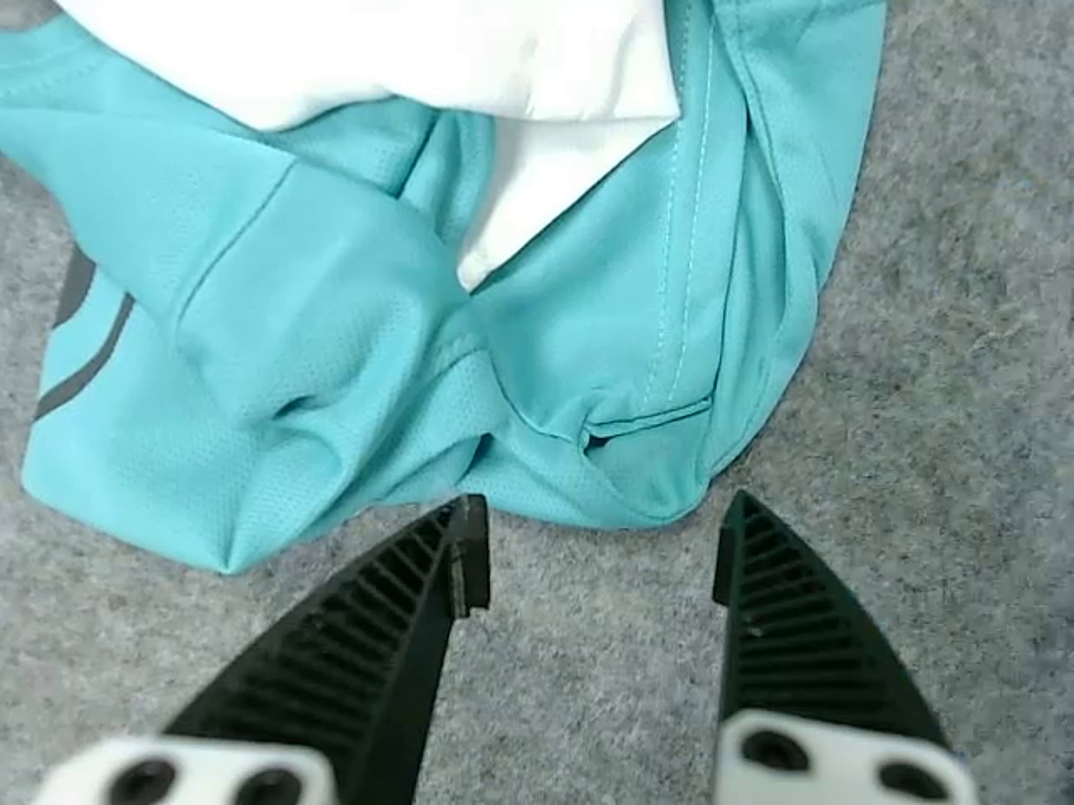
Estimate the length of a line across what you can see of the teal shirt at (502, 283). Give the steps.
Physical span: about 17.7 cm
Edges: (65, 296), (825, 275)
Span in the image = sqrt((825 - 65)^2 + (296 - 275)^2) = 760 px
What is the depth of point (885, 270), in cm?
18.8
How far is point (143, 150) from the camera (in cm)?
15.2
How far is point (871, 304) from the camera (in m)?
0.19
